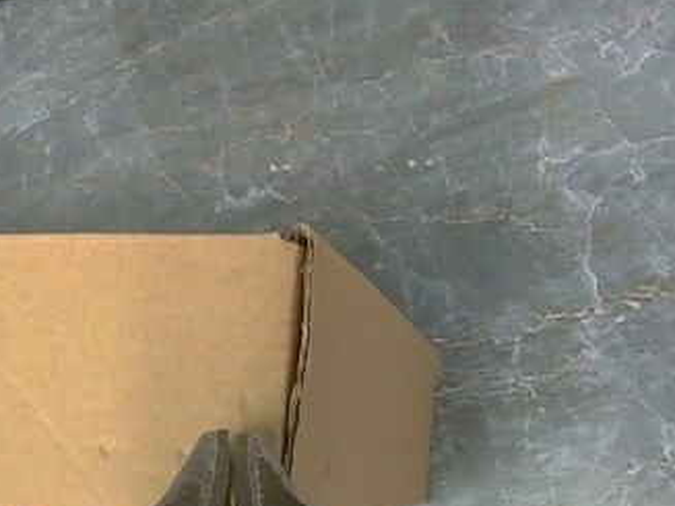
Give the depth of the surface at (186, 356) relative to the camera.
Estimated at 155 millimetres.

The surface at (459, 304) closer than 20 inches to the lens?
yes

